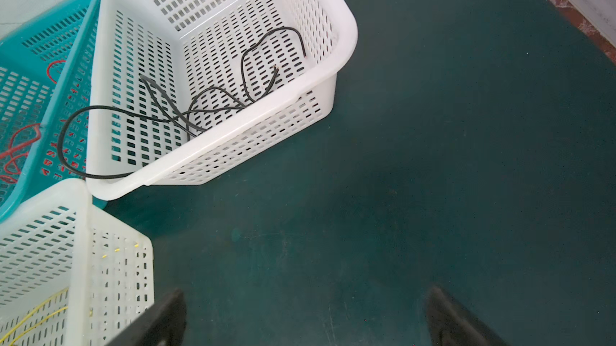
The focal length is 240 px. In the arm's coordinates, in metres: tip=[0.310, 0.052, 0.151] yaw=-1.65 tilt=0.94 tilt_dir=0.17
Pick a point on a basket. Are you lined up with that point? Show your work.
Basket: at (61, 251)
Spot straight below the gripper: (354, 289)
Gap right in the image ≈ -0.323 m
Gap up in the image ≈ 0.038 m
Image right, in the arm's axes = (cos(yaw), sin(yaw)) = (cos(-1.65), sin(-1.65)) = (-0.079, -0.997)
Image up, in the arm's axes = (-sin(yaw), cos(yaw)) = (0.997, -0.079)
Move = gap right · image right + gap up · image up = -0.323 · (-0.079, -0.997) + 0.038 · (0.997, -0.079) = (0.063, 0.319) m
Target = tip + move = (0.310, 0.052) + (0.063, 0.319) = (0.373, 0.371) m
Length of the move = √(0.063² + 0.319²) = 0.325 m
Lined up (within 0.02 m)? 0.325 ≥ 0.02, so no
